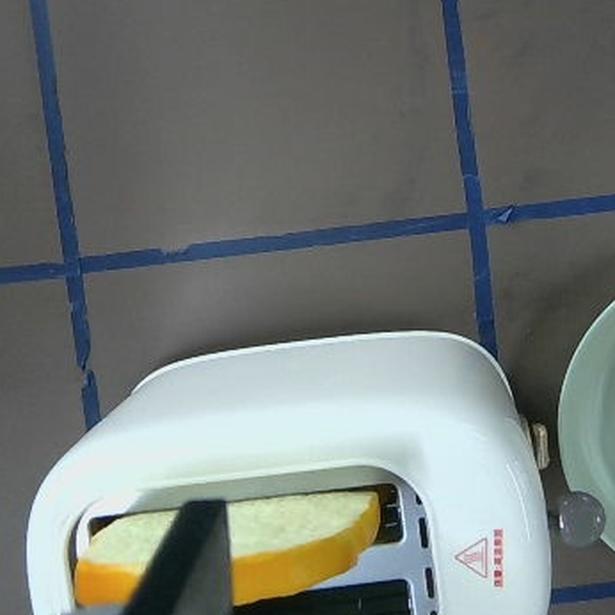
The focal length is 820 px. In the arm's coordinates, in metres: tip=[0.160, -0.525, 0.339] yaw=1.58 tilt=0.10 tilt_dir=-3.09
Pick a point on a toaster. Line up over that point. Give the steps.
Toaster: at (281, 427)
Going straight down, the gripper lands at: (433, 311)
Error right in the image ≈ -0.068 m
Error up in the image ≈ -0.030 m
Image right, in the arm's axes = (cos(yaw), sin(yaw)) = (cos(1.58), sin(1.58)) = (-0.009, 1.000)
Image up, in the arm's axes = (-sin(yaw), cos(yaw)) = (-1.000, -0.009)
Move = error right * image right + error up * image up = -0.068 * (-0.009, 1.000) + (-0.030) * (-1.000, -0.009) = (0.031, -0.068) m
Target = tip + move = (0.160, -0.525) + (0.031, -0.068) = (0.191, -0.593) m
Length of the move = sqrt(0.031^2 + (-0.068)^2) = 0.075 m
Lined up already (within 0.02 m)? 0.075 >= 0.02, so no
